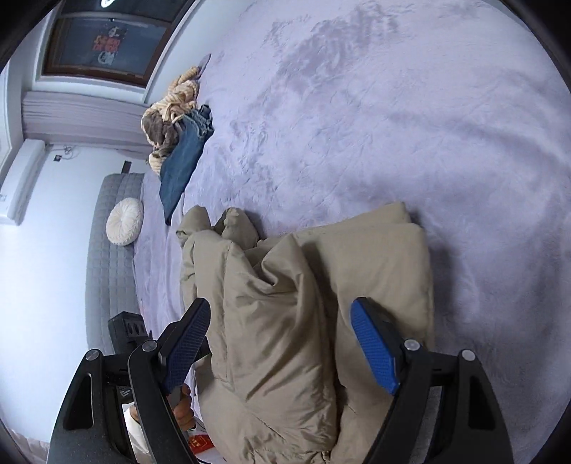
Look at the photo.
For this image, determine the depth of pixel (298, 111). Reply in plain English.
Around 28.8 centimetres.
Is pixel (115, 154) further away from the camera than pixel (230, 303)?
Yes.
What's the camera depth reading for pixel (415, 102)? Reply in plain English.
I'd say 14.6 centimetres.
Pixel (110, 201): less than 240 centimetres from camera?
Yes.
what is distance between pixel (230, 303) and pixel (298, 111)
Reply in plain English.
28.5 centimetres
Looking at this photo, what's the depth of pixel (130, 114)? Reply in plain English.
The depth is 148.4 centimetres.
i need the depth for pixel (346, 116)
Reply in plain English.
21.8 centimetres, roughly.
How far are pixel (346, 116) and pixel (115, 154) from each other? Reply in plain English.
Looks like 266.5 centimetres.
